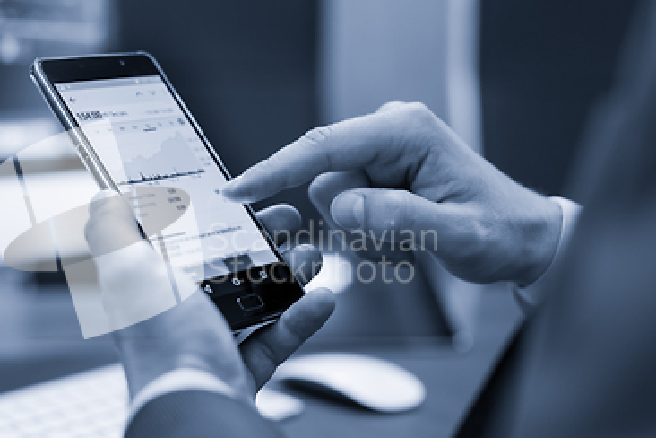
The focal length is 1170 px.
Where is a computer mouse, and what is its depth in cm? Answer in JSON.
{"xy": [357, 379], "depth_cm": 66.3}
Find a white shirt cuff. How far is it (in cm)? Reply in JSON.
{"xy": [543, 280], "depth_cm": 56.0}
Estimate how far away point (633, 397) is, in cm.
36.6
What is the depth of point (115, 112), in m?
0.577
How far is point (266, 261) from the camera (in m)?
0.576
